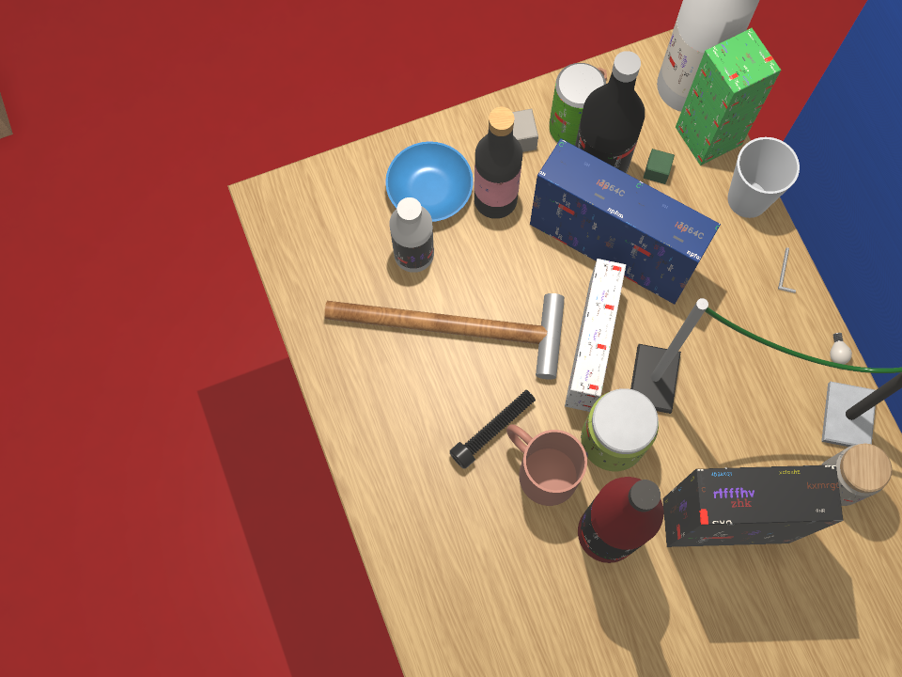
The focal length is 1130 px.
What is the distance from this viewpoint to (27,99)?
8.509ft

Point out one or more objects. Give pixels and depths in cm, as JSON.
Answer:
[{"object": "box", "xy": [726, 96], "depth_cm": 138.9}, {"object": "bottle", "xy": [614, 116], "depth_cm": 134.0}]

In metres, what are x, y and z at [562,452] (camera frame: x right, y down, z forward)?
(0.142, 0.146, 1.441)

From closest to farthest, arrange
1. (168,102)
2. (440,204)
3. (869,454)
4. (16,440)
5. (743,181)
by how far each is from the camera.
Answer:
(869,454) → (743,181) → (440,204) → (16,440) → (168,102)

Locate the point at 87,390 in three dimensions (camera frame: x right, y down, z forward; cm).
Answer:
(-77.0, 11.1, 239.2)

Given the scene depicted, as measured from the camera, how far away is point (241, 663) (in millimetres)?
2228

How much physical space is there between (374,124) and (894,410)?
1271 millimetres

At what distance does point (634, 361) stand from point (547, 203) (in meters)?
0.237

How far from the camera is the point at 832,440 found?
1.433m

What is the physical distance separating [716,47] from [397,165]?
0.445 meters

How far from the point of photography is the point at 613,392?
53.11 inches

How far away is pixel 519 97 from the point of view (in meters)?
1.593

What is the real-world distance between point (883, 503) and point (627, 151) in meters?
0.549

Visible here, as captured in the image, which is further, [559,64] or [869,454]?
[559,64]

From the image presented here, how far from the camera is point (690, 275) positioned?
4.574 feet

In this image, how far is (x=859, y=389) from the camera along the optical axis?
4.760 ft

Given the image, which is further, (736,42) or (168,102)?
(168,102)

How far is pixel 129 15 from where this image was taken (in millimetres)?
2656
